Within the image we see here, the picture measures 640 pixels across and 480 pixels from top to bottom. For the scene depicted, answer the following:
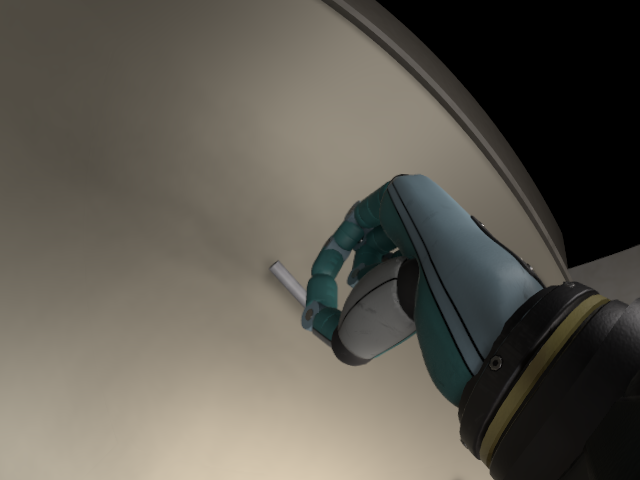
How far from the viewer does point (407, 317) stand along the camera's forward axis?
9.6cm

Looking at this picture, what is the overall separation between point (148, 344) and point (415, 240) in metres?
0.164

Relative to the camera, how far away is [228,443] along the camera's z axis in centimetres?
16.3

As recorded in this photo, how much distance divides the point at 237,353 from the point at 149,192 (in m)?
0.128

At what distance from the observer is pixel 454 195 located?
0.429 meters

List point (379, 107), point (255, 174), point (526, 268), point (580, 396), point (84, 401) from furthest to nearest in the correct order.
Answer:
point (379, 107) > point (255, 174) > point (84, 401) > point (526, 268) > point (580, 396)

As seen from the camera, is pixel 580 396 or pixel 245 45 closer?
pixel 580 396

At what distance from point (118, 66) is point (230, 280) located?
0.215m

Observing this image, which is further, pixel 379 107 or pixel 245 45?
pixel 379 107

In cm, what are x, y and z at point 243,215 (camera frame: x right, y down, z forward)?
(-5.8, -1.9, 22.4)

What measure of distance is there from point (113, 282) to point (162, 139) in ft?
0.375

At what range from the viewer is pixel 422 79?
0.502 m

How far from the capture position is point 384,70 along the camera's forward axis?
17.39 inches

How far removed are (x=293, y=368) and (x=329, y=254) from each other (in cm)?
9.4

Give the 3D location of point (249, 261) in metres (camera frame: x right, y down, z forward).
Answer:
(-0.052, 0.016, 0.215)

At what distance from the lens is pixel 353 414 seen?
22.1cm

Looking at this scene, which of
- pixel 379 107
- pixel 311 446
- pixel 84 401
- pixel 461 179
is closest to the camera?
pixel 84 401

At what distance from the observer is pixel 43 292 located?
12.7 cm

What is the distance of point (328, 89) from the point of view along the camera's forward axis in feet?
1.098

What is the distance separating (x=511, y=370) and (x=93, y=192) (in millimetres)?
233

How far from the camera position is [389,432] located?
0.769 ft

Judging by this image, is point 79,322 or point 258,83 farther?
point 258,83

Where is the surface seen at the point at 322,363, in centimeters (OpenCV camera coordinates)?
(0.2, 9.7, 22.2)
